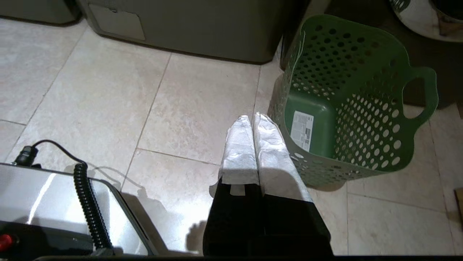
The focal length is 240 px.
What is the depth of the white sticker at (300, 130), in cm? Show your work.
Actual size ≈ 7.2 cm
Edges: (291, 129), (311, 132)
Size in pixels = √((311 - 291)² + (132 - 129)²) = 20 px
Distance = focal length · actual size / size in pixels = 240 · 7.2 / 20 = 86.4 cm
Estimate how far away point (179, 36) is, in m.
0.78
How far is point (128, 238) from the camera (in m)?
0.40
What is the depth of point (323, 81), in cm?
76.5
